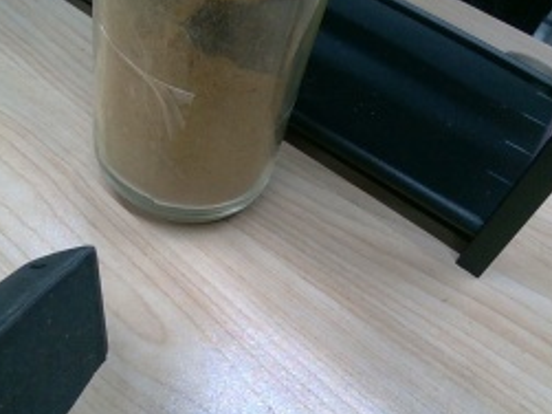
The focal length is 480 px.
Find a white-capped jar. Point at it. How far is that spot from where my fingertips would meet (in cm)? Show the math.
Where the fingertips would meet: at (328, 256), depth ≈ 11.2 cm
White-capped jar: at (203, 29), depth ≈ 13.9 cm
Ahead = object depth − fingertip depth = 13.9 − 11.2 = 2.7 cm
Right of the fingertips ≈ -3.4 cm
Down from the fingertips ≈ -6.5 cm
Total distance = √(ahead² + right² + down²) = √(2.7² + (-3.4)² + (-6.5)²) = 7.8 cm
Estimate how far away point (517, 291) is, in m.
0.221
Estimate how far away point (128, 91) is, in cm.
15.5
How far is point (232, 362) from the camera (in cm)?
16.0
